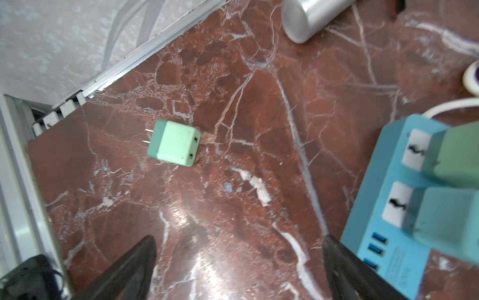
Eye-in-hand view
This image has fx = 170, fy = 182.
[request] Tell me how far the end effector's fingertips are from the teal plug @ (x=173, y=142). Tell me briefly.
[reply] Close to 125 mm.
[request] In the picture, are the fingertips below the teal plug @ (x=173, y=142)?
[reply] Yes.
